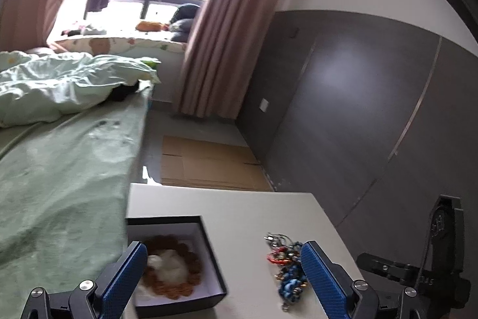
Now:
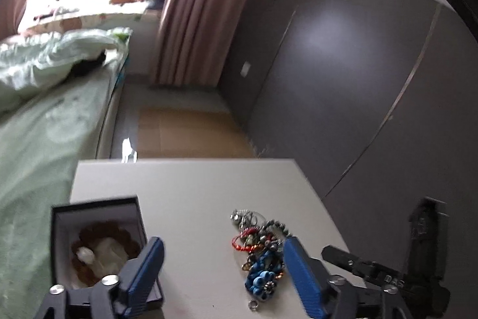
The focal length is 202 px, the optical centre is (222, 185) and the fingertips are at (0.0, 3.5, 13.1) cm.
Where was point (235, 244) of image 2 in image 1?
[269, 258]
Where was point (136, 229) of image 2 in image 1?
[191, 244]
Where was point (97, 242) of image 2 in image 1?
[158, 253]
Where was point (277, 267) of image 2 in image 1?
[302, 277]
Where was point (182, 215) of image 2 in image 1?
[226, 234]
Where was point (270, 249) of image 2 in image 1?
[297, 264]
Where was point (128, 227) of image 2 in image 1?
[186, 241]
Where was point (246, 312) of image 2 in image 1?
[279, 312]
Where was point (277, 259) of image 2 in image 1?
[302, 271]
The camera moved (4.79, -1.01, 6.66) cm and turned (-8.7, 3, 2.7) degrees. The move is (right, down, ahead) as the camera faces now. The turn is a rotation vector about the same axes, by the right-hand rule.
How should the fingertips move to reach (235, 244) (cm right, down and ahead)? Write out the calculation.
Match in image 1: (269, 258)
Lens distortion: too large to triangulate
Depth ≈ 25.4 cm
Right of the camera ≈ 1.6 cm
Down from the camera ≈ 7.6 cm
From the fingertips = (right, down, depth) - fingertips = (1.6, 7.6, 25.4) - (0.0, 3.5, 13.1) = (1.6, 4.1, 12.3) cm
If I closed now, would that point be between the fingertips? no
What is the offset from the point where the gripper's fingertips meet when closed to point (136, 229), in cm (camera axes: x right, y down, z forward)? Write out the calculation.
Match in image 1: (191, 244)
Lens distortion: too large to triangulate
Depth ≈ 22.1 cm
Right of the camera ≈ -10.3 cm
Down from the camera ≈ 5.2 cm
From the fingertips = (right, down, depth) - fingertips = (-10.3, 5.2, 22.1) - (0.0, 3.5, 13.1) = (-10.3, 1.7, 9.0) cm
If I closed now, would that point be between the fingertips? no
